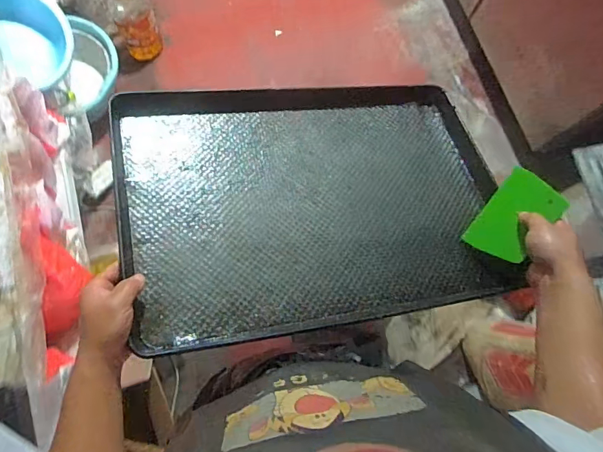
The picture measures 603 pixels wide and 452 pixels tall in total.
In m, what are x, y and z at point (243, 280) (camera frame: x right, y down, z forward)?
(-0.080, 0.074, 0.576)

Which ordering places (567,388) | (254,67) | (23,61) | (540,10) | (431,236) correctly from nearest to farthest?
(567,388)
(431,236)
(23,61)
(540,10)
(254,67)

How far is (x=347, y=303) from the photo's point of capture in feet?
1.970

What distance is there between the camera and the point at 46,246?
999 millimetres

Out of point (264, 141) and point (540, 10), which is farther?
point (540, 10)

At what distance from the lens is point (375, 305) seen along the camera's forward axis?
61.1 cm

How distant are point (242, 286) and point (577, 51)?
55.35 inches

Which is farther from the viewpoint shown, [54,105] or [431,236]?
[54,105]

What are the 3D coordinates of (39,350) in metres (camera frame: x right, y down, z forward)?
(-0.529, 0.251, 0.819)

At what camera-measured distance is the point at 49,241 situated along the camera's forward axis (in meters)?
1.007

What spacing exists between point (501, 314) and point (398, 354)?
15.02 inches

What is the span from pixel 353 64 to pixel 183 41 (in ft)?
2.351

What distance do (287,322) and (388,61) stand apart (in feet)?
5.216

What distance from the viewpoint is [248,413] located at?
371 millimetres

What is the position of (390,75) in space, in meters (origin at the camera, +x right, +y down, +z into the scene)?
(0.366, -0.634, 1.846)

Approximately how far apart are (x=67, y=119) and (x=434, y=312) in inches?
55.55

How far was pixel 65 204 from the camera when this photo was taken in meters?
1.251

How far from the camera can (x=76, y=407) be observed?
43.0 cm

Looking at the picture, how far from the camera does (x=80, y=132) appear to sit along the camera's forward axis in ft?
4.533

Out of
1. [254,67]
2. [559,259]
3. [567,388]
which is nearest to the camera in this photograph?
[567,388]

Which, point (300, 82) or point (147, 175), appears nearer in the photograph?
point (147, 175)

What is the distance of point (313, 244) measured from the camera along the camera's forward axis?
632mm

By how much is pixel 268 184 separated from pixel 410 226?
0.764 feet
